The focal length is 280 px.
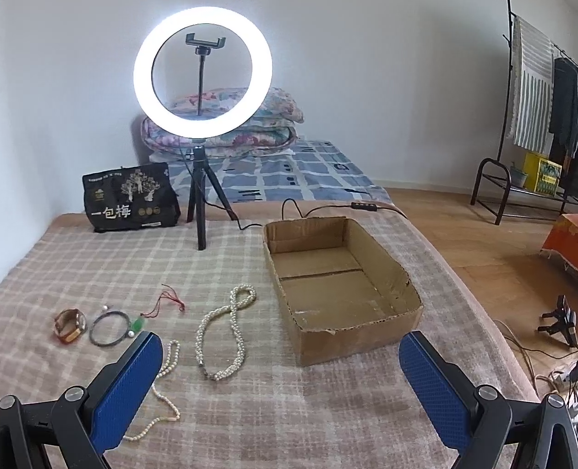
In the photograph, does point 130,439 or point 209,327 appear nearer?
point 130,439

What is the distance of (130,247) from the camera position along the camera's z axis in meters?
0.530

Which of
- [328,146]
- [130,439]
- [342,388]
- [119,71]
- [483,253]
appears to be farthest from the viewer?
[328,146]

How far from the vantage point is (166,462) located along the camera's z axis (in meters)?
0.189

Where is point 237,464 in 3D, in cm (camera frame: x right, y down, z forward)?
(-4.8, 21.9, 20.0)

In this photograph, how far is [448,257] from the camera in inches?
44.87

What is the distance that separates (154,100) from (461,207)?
6.257 ft

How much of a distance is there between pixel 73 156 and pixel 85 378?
0.757m

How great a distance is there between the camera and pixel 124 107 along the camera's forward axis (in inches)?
39.47

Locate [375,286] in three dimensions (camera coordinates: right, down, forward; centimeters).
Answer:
(14.0, 8.3, 43.8)

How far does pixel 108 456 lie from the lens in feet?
0.582

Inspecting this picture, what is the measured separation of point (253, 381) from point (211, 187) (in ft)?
2.317

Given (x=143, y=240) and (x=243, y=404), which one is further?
(x=143, y=240)

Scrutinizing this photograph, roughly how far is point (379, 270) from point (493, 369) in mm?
240

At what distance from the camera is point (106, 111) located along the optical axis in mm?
862

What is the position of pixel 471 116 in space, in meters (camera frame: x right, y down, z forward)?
(1.358, -0.897, 1.649)

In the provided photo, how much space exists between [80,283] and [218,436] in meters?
0.388

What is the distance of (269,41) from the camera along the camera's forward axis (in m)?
1.413

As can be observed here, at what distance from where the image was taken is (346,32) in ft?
4.576

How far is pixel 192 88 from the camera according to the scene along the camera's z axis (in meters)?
1.476

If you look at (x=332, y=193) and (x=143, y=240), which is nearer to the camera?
(x=143, y=240)

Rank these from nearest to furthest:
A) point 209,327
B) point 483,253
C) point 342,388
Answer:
1. point 342,388
2. point 209,327
3. point 483,253

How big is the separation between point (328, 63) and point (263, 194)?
3.929 ft
